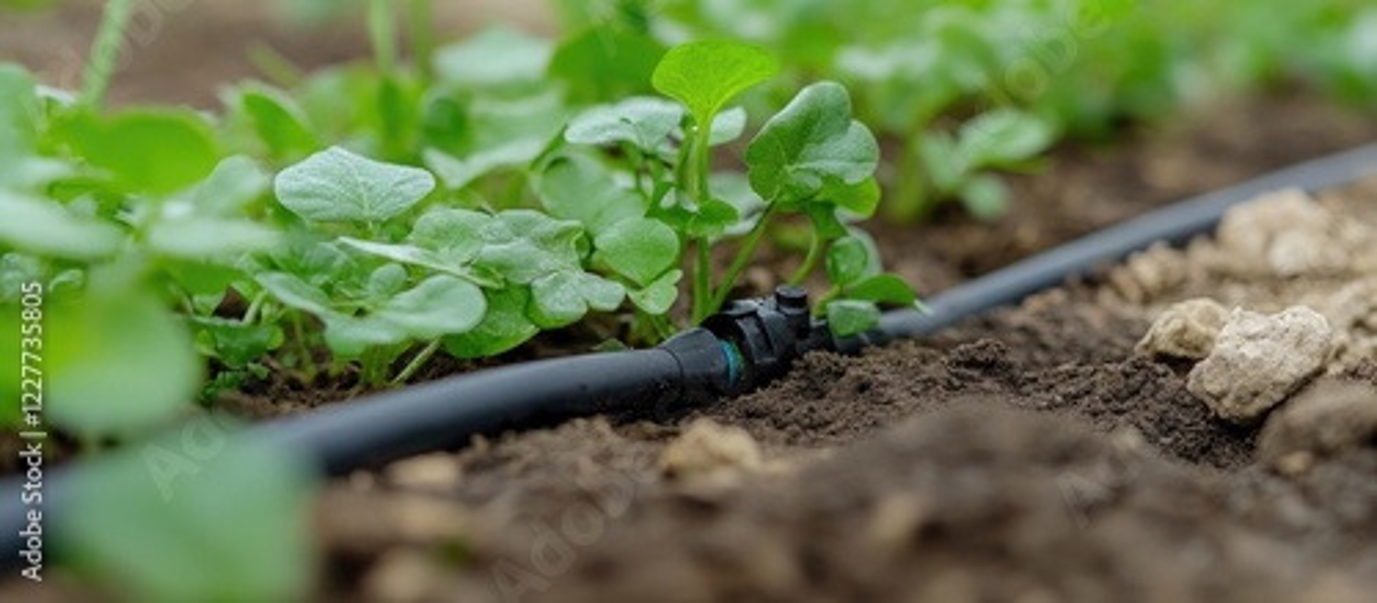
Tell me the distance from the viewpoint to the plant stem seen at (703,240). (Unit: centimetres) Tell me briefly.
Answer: The plant stem seen at (703,240) lies at roughly 66.8 centimeters from the camera.
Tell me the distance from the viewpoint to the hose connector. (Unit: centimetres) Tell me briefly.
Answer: The hose connector lies at roughly 67.0 centimeters from the camera.
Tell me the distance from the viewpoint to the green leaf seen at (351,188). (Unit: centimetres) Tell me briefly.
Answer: The green leaf seen at (351,188) lies at roughly 62.5 centimeters from the camera.
